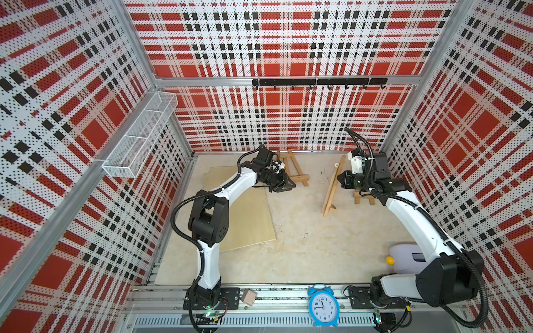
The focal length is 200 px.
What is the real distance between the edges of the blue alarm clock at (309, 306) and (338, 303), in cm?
10.1
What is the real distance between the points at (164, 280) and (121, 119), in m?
0.631
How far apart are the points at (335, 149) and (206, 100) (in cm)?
79.4
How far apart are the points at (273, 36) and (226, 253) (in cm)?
89.5
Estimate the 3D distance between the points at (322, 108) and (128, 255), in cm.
106.4
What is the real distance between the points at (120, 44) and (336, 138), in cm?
107.9
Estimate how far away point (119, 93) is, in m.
0.731
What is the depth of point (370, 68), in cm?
89.0
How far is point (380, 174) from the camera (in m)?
0.613
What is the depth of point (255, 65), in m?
0.875
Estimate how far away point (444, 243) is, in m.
0.431
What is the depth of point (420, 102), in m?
0.949
